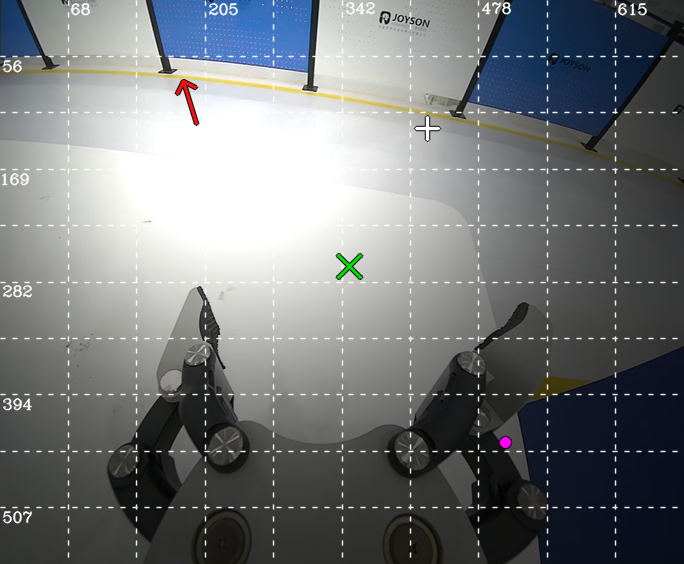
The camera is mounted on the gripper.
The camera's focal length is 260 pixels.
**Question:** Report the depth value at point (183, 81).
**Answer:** 2.10 m

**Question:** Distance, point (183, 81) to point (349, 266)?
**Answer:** 2.75 m

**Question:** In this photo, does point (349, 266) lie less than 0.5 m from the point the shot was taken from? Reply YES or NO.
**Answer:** YES

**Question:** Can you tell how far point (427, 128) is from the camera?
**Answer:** 2.03 m

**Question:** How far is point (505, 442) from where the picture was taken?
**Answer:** 0.22 m

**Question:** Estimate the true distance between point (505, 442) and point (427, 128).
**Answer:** 2.40 m

